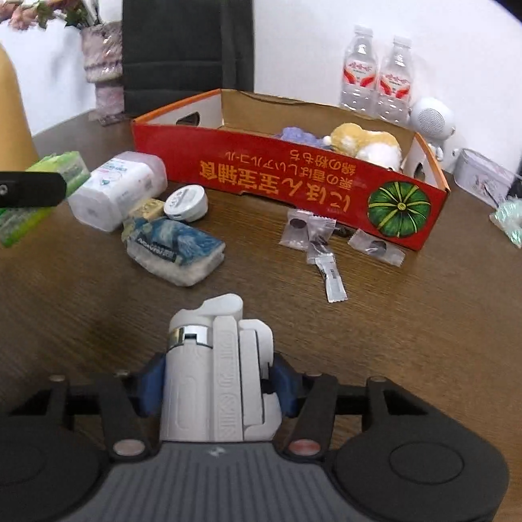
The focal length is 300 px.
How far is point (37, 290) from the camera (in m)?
0.213
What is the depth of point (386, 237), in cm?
24.6
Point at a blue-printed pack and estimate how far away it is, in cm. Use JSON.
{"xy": [174, 249], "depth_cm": 21.9}
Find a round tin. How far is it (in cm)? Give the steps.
Location: (186, 203)
Edge pixels: (164, 212), (207, 197)
Size in pixels = sqrt((207 - 164)^2 + (212 - 197)^2) = 46 px
Physical size ≈ 4.0 cm
Distance from the camera = focal length * physical size / size in pixels = 300 * 4.0 / 46 = 26.1 cm
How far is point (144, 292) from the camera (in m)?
0.209
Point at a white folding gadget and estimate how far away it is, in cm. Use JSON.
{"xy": [201, 392], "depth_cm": 11.0}
